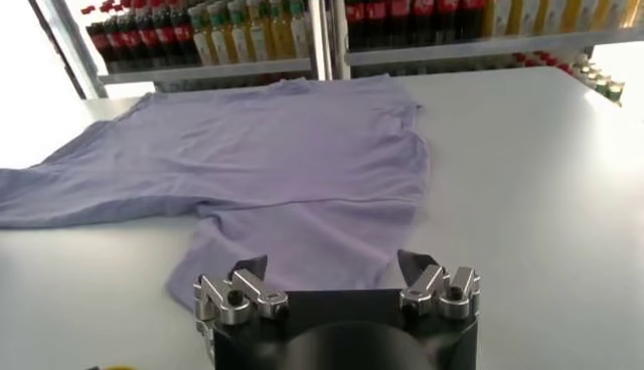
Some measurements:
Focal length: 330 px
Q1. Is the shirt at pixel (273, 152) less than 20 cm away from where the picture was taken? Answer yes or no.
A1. No

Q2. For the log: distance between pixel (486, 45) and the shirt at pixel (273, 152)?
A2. Looks like 88.3 cm.

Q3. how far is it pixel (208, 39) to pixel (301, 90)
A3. They're about 74.0 cm apart.

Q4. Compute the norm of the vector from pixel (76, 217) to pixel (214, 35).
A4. It comes to 98.5 cm.

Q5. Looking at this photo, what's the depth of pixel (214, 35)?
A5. It's roughly 116.1 cm from the lens.

